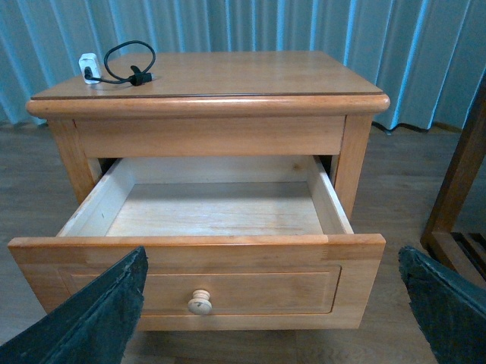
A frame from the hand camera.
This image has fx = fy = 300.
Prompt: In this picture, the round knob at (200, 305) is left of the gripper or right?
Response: Left.

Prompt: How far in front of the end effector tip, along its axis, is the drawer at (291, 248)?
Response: 14.6 cm.

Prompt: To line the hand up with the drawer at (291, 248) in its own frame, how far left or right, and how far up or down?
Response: Right: 3.7 cm and down: 12.9 cm.

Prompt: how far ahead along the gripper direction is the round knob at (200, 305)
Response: 12.8 cm.

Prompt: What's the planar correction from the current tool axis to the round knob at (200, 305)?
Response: Left: 5.3 cm and down: 18.9 cm.

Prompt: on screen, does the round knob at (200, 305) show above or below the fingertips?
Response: Below.

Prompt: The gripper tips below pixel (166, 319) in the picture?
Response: No.

